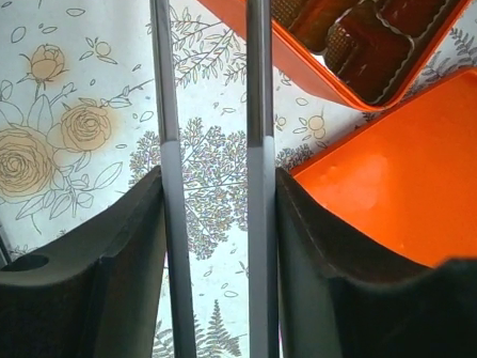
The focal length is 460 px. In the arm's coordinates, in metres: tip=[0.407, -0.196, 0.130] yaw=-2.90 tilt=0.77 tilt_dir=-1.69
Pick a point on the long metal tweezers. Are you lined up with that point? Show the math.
Long metal tweezers: pixel (167, 104)
Where the gripper would land if it went straight down: (154, 117)
Offset right in the image ≈ -0.019 m (as if seen from straight overhead; perspective puts the point's pixel right of the landing spot)
Offset up in the image ≈ 0.025 m
Image right, in the arm's axes = (cos(yaw), sin(yaw)) = (cos(-2.90), sin(-2.90)) = (-0.971, -0.239)
Image up, in the arm's axes = (-sin(yaw), cos(yaw)) = (0.239, -0.971)
Move = offset right * image right + offset up * image up = -0.019 * (-0.971, -0.239) + 0.025 * (0.239, -0.971) = (0.024, -0.020) m
Target = tip + move = (0.407, -0.196) + (0.024, -0.020) = (0.431, -0.216) m
Length of the move = sqrt(0.024^2 + (-0.020)^2) = 0.031 m
Lined up (within 0.02 m)? 0.031 >= 0.02, so no
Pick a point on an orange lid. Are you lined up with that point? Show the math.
Orange lid: pixel (418, 181)
Where the gripper would land if it went straight down: (154, 117)
Offset right in the image ≈ 0.187 m
Offset up in the image ≈ -0.054 m
Image right, in the arm's axes = (cos(yaw), sin(yaw)) = (cos(-2.90), sin(-2.90)) = (-0.971, -0.239)
Image up, in the arm's axes = (-sin(yaw), cos(yaw)) = (0.239, -0.971)
Move = offset right * image right + offset up * image up = 0.187 * (-0.971, -0.239) + (-0.054) * (0.239, -0.971) = (-0.194, 0.008) m
Target = tip + move = (0.407, -0.196) + (-0.194, 0.008) = (0.213, -0.188) m
Length of the move = sqrt((-0.194)^2 + 0.008^2) = 0.194 m
Lined up (within 0.02 m)? 0.194 >= 0.02, so no
